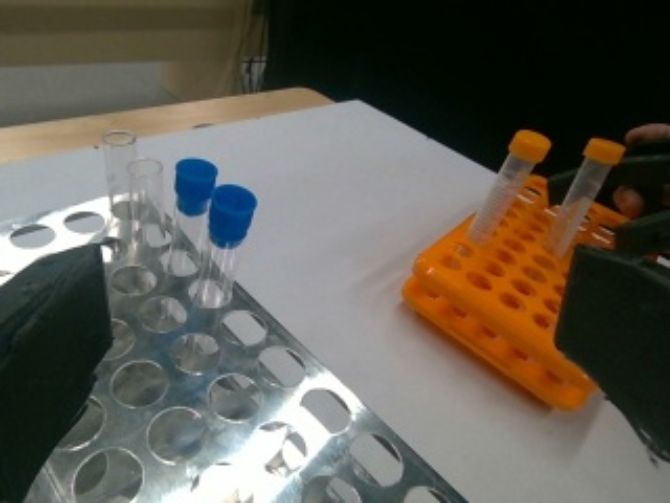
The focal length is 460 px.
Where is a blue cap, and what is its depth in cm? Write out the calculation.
Pixel: (197, 172)
Opposite edges: (191, 215), (197, 161)
Span in the image = √((197 − 191)² + (215 − 161)²) = 54 px
Real span ≈ 2.1 cm
Depth = focal length × real span / span in the image = 460 × 2.1 / 54 = 17.9 cm
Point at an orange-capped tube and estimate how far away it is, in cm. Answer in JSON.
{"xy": [530, 145], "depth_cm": 27.1}
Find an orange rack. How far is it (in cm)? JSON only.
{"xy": [486, 290], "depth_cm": 28.3}
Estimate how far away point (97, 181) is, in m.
0.376
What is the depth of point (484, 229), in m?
0.314
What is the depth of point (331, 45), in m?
1.437
